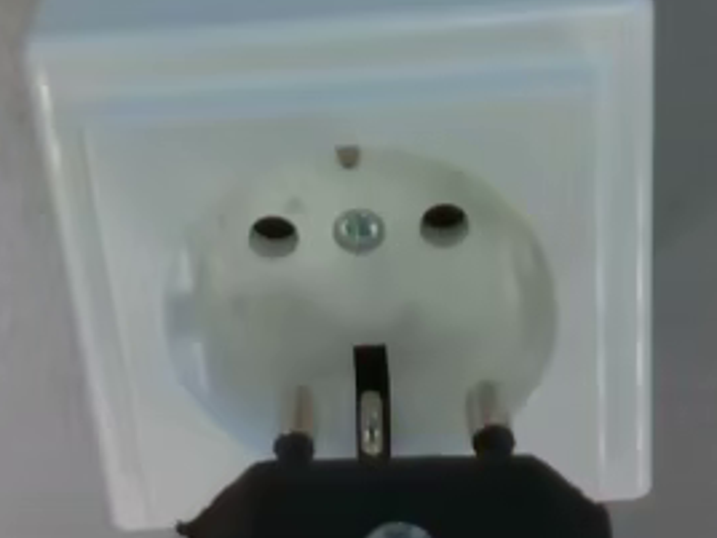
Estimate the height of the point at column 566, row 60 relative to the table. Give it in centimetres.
4.8
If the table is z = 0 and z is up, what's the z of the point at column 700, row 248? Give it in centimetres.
0.0
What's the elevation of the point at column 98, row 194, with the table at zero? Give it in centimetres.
5.0
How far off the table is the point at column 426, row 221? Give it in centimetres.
3.2
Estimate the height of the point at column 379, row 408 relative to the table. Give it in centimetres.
4.2
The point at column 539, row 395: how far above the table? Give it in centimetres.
5.0
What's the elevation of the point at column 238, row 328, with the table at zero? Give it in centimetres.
4.0
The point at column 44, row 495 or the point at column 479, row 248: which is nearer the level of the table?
point at column 44, row 495
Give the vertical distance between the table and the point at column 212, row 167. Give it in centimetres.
5.0
